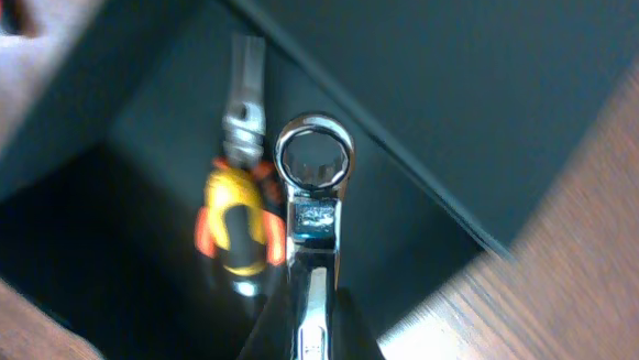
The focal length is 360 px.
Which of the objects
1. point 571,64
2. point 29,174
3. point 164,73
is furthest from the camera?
point 164,73

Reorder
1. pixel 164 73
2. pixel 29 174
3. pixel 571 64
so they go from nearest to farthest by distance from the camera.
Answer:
1. pixel 571 64
2. pixel 29 174
3. pixel 164 73

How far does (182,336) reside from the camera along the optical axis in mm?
232

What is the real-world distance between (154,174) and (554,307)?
28.6 centimetres

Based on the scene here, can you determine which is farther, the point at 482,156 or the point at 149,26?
the point at 149,26

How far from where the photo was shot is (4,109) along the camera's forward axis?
0.788ft

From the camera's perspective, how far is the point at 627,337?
244 millimetres

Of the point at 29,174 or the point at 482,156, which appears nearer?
the point at 482,156

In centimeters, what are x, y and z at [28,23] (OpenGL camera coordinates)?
(-18.9, 10.2, -22.4)

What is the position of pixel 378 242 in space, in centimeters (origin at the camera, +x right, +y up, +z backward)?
(3.9, -4.2, -23.9)

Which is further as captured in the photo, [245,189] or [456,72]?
[245,189]

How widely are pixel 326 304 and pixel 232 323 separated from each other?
7.94 inches

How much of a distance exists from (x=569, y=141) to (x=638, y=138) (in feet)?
0.301

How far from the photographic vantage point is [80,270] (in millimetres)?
212

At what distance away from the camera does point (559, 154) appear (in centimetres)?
16.0

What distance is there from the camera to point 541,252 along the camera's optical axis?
23.5 cm

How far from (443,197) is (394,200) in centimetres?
8.6

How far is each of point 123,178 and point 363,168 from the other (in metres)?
0.164

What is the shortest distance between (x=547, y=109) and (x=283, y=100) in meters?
0.140

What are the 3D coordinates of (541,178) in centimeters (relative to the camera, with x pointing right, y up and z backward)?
(9.6, 0.1, -15.6)

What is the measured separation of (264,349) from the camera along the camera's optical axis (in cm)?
6.2

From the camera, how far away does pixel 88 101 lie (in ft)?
0.609

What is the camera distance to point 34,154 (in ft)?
0.591
